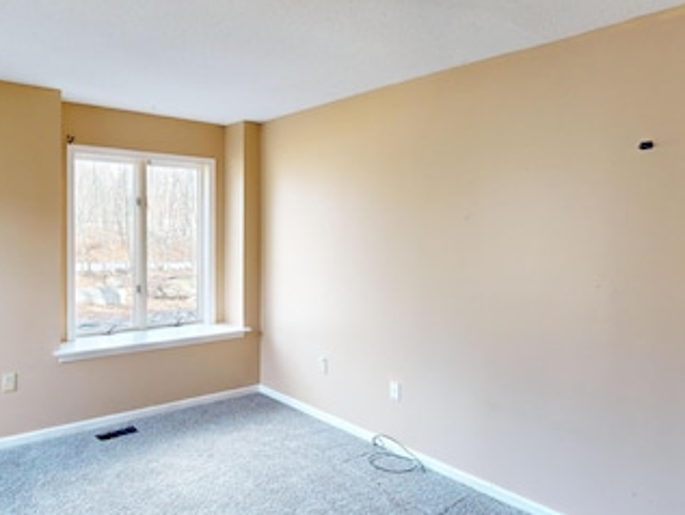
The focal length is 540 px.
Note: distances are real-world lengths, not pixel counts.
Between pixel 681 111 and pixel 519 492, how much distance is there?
2.00 meters

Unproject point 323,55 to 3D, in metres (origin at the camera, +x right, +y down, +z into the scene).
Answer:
(-0.12, -1.11, 2.91)

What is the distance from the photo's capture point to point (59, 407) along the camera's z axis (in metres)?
3.58

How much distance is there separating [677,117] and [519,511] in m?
2.03

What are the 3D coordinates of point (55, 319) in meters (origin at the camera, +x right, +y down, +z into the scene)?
(-1.99, 0.42, 3.53)

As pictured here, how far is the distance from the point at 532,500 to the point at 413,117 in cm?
224

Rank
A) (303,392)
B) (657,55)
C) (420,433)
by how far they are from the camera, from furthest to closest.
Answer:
(303,392) → (420,433) → (657,55)

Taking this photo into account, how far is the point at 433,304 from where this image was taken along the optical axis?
11.1 feet

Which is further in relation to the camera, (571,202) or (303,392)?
(303,392)

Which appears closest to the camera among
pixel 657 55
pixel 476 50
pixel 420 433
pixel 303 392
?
pixel 657 55

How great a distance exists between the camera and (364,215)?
3784 mm

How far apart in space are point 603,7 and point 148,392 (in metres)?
3.74

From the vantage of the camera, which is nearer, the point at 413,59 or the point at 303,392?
the point at 413,59

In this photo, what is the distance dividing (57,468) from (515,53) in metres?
3.50

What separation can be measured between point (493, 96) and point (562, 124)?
429 millimetres

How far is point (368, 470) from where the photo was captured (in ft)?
10.9

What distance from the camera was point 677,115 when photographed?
7.92 ft

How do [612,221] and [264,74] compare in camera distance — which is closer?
[612,221]

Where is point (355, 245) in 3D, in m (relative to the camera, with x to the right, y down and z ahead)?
(0.07, -0.09, 3.86)

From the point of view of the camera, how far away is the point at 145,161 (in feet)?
14.0

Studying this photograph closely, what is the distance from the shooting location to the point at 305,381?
4.32 m

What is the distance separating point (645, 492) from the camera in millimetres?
2573

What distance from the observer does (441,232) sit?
3.32 meters
